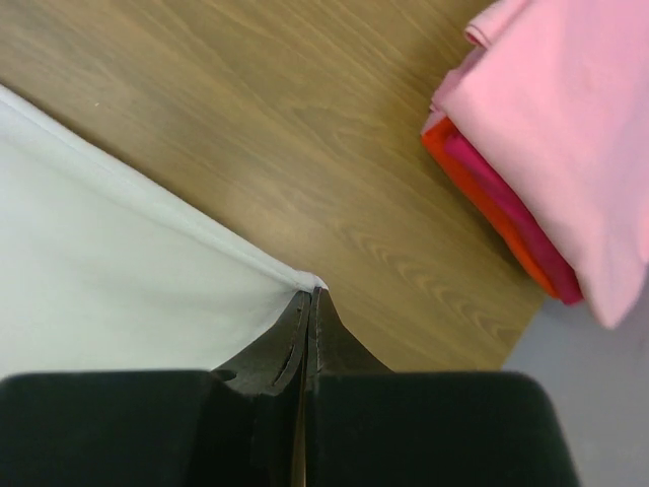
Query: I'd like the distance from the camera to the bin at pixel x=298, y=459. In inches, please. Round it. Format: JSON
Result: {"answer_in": null}
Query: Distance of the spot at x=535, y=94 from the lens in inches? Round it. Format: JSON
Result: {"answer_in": 10}
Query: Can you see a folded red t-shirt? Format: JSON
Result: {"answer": true}
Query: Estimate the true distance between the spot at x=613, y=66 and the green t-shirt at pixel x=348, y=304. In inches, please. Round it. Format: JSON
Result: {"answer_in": null}
